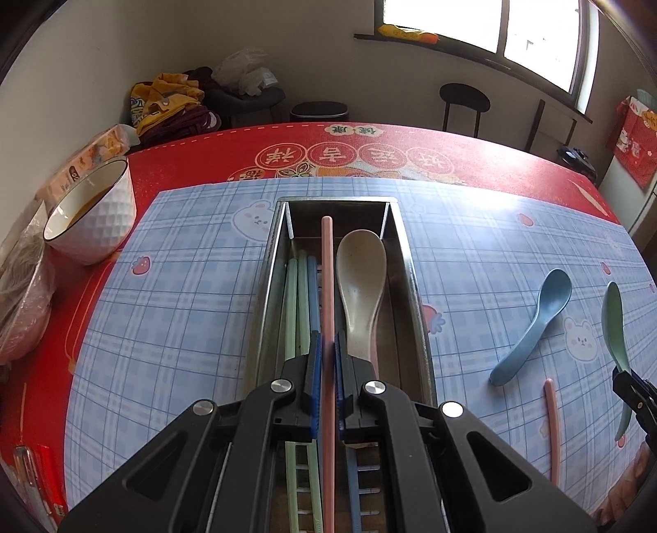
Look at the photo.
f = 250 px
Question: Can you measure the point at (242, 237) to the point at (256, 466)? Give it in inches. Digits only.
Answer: 8.2

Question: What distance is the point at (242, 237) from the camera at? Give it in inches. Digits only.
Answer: 9.0

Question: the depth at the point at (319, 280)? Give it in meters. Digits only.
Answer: 0.194

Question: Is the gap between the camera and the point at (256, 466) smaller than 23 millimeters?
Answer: no

